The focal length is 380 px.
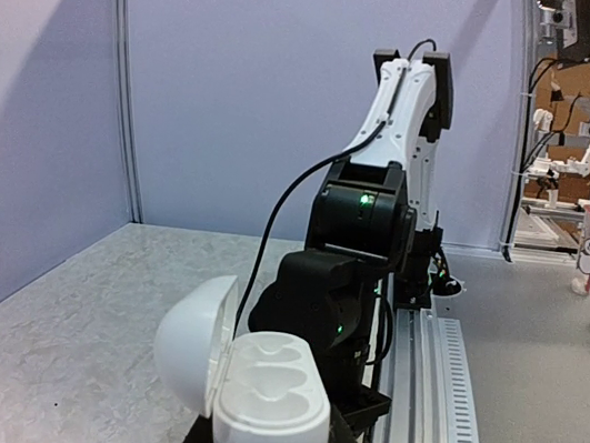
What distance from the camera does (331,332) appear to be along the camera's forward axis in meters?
0.230

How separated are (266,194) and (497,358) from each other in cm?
66.2

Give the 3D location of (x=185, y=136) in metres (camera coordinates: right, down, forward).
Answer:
(-0.292, -0.230, 0.963)

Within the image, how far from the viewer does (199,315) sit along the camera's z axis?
0.225 feet

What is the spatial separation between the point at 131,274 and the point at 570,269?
3.324ft

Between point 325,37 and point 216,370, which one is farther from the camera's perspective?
point 325,37

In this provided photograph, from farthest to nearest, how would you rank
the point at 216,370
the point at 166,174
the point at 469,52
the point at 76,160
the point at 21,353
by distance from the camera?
the point at 166,174
the point at 76,160
the point at 469,52
the point at 21,353
the point at 216,370

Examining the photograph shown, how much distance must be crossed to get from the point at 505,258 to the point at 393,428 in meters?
0.595

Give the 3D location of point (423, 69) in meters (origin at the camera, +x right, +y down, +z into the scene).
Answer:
(0.144, -0.167, 0.379)

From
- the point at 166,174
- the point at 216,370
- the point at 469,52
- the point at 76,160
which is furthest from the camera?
the point at 166,174

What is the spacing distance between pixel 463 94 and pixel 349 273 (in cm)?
69.5

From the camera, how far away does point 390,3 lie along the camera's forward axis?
2.413 ft

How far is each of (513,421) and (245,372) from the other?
472mm

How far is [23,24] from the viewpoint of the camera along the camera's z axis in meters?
0.581

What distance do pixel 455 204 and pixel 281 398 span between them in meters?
0.875

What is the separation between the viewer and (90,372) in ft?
1.480

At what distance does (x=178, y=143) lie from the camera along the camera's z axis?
38.40 inches

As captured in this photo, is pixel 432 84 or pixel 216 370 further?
pixel 432 84

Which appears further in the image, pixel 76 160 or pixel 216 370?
pixel 76 160

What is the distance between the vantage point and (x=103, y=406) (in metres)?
0.396

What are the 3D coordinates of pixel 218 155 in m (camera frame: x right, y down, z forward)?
(-0.198, -0.171, 0.959)

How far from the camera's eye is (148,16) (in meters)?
0.870

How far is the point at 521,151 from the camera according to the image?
0.754 meters
